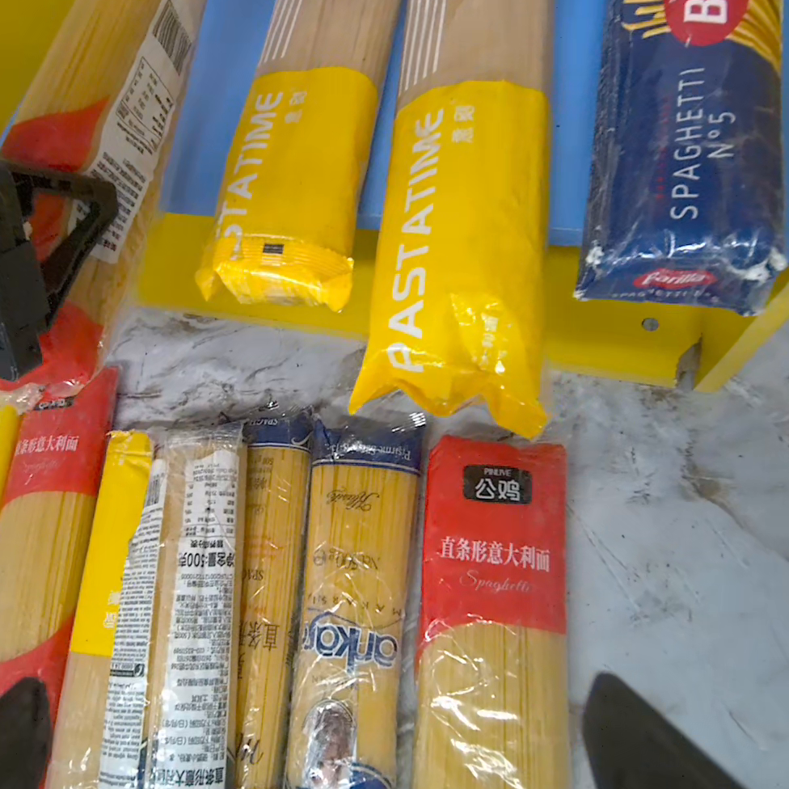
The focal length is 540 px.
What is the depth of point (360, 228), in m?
0.297
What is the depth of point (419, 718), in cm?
30.8
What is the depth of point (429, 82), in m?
0.272
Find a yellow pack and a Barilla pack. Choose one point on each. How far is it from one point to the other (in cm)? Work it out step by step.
Yellow pack: pixel (456, 322), depth ≈ 21.9 cm
Barilla pack: pixel (682, 231), depth ≈ 19.9 cm
Gap across the image ≈ 8.3 cm
Depth gap = 21.9 - 19.9 = 2.0 cm
Total distance = √(gap across the image² + depth gap²) = √(8.3² + 2.0²) = 8.5 cm
